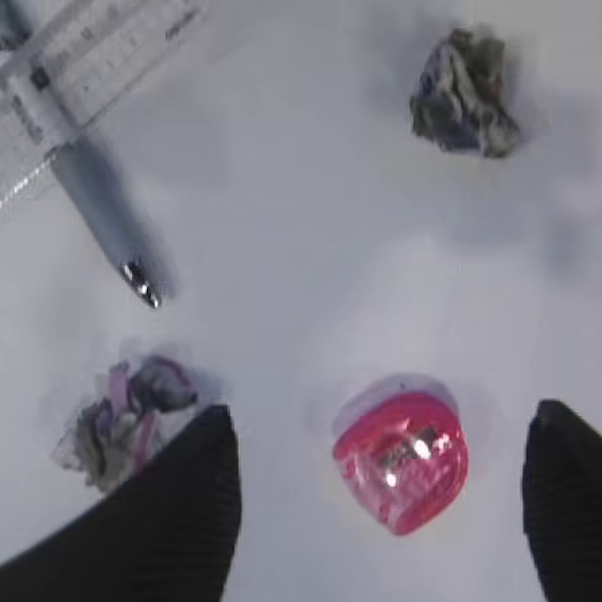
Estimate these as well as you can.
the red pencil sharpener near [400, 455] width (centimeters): 4
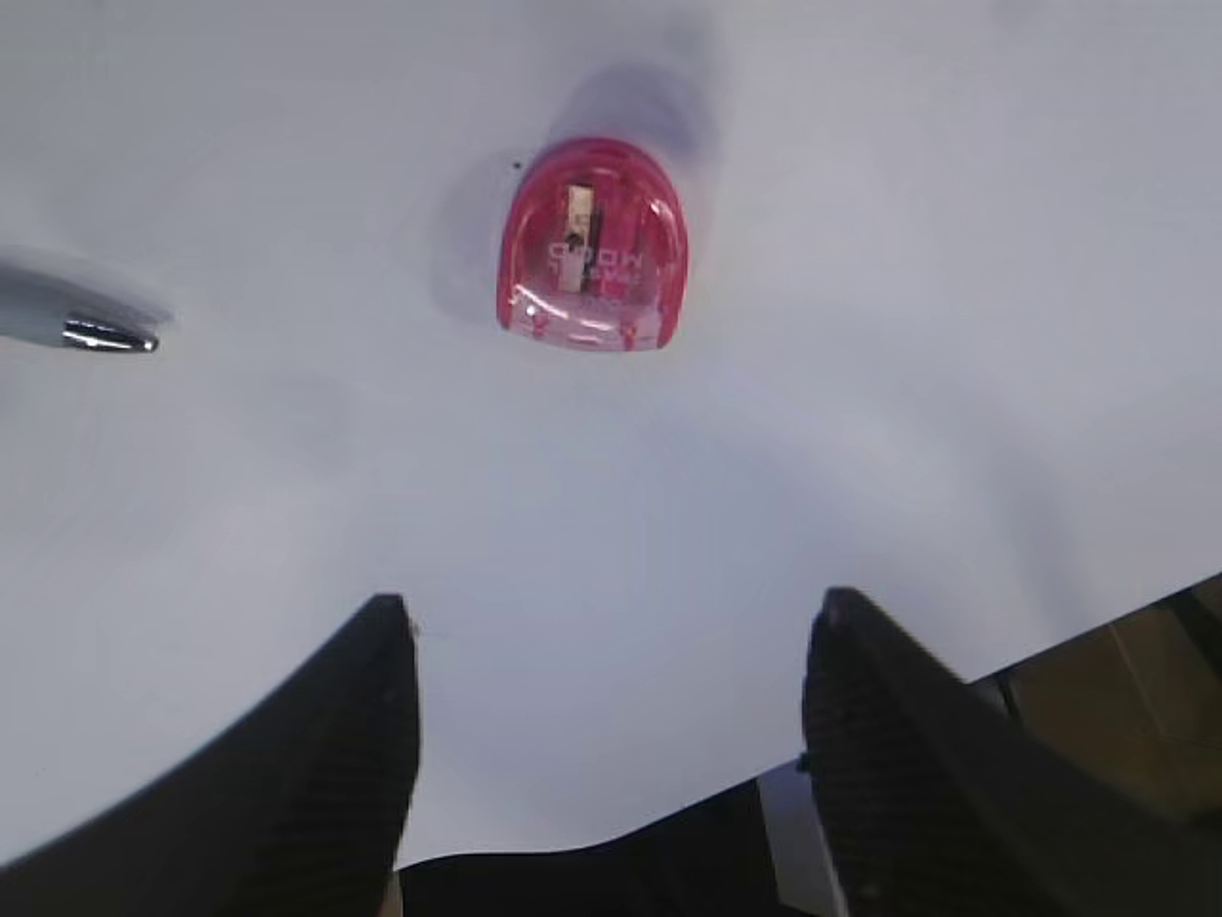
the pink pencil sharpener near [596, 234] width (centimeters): 3
